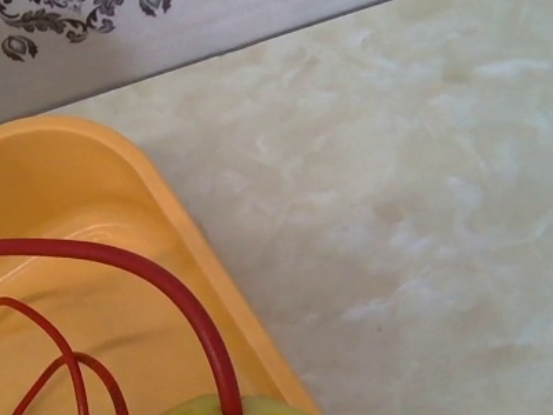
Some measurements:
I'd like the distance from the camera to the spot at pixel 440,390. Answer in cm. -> 19.9cm
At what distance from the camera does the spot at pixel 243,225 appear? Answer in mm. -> 225mm
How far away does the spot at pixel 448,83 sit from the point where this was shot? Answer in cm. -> 23.8cm
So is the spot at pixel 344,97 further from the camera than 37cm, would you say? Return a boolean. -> false
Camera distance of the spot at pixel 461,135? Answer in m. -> 0.230m
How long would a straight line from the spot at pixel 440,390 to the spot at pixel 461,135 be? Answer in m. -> 0.102m
